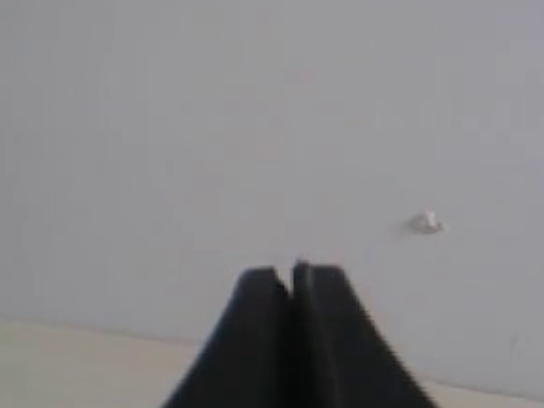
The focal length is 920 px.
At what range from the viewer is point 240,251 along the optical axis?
26.73 inches

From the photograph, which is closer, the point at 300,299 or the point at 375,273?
the point at 300,299

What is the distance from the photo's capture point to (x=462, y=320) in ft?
2.271

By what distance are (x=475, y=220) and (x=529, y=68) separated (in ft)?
0.382

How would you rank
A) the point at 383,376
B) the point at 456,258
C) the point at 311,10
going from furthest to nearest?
the point at 456,258
the point at 311,10
the point at 383,376

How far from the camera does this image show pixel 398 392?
3.48 inches

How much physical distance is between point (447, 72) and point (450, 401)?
24.9 centimetres

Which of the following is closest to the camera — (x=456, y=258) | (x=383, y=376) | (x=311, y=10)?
(x=383, y=376)

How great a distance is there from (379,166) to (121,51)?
194 mm

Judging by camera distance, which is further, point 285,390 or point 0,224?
point 0,224

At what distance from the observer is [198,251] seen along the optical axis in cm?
68.1

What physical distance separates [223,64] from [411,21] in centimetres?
12.9

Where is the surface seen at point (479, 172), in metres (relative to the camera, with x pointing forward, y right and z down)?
(0.641, 0.143, -0.022)

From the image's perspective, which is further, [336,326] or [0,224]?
[0,224]

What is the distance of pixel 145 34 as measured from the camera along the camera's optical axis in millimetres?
612

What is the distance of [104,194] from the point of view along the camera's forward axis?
665mm

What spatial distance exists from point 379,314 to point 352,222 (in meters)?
0.077

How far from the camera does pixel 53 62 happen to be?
0.625 meters

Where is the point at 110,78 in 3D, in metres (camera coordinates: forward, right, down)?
(0.627, -0.111, -0.086)

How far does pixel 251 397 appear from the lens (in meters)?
0.088

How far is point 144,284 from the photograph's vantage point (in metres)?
0.696

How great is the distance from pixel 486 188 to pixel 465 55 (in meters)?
0.099

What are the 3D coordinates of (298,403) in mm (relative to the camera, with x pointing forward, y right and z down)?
(103, 3, 21)
